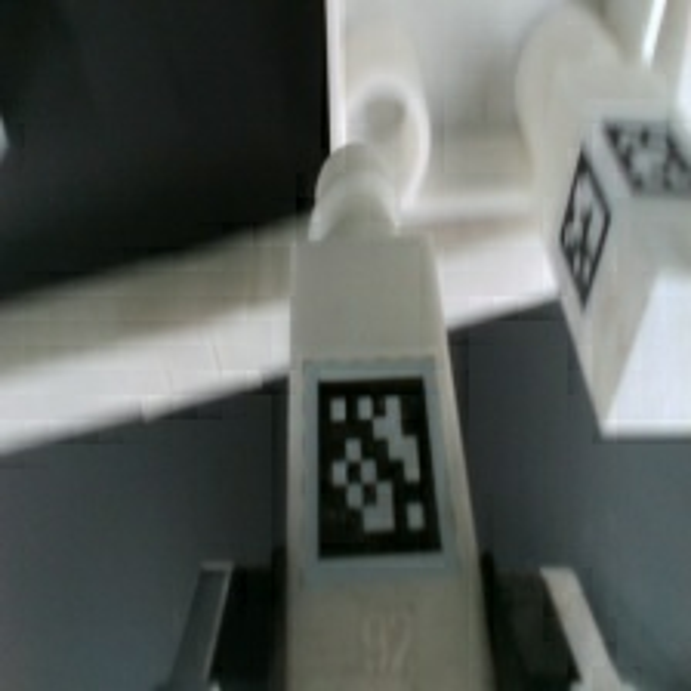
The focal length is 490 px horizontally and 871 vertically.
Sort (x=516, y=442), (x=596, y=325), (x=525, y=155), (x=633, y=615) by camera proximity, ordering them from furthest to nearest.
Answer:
1. (x=633, y=615)
2. (x=516, y=442)
3. (x=525, y=155)
4. (x=596, y=325)

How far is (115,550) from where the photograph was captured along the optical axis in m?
0.294

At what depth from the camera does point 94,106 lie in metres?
0.183

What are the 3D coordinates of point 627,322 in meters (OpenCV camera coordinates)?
(0.069, -0.002, 0.121)

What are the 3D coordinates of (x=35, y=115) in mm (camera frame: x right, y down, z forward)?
(-118, -47, 183)

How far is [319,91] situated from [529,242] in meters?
0.085

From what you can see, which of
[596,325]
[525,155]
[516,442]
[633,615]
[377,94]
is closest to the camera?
[596,325]

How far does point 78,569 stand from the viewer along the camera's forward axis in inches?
11.79

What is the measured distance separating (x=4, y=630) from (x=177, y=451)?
0.162m

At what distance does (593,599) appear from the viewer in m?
0.344

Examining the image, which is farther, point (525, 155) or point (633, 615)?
point (633, 615)

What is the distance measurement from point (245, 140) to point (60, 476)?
0.161m

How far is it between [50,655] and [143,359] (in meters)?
0.221

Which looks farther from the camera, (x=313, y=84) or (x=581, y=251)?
(x=313, y=84)

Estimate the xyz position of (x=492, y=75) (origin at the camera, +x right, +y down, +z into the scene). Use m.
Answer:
(0.054, -0.057, 0.186)

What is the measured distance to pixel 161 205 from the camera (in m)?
0.201

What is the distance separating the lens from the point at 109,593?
1.026ft

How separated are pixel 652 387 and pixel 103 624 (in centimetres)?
33.1

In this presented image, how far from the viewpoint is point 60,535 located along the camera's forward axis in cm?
28.5

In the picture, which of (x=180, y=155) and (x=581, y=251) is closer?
(x=581, y=251)

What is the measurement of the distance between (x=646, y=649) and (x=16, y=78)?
17.55 inches

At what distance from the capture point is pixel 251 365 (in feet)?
0.650

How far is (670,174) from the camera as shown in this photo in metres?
0.131
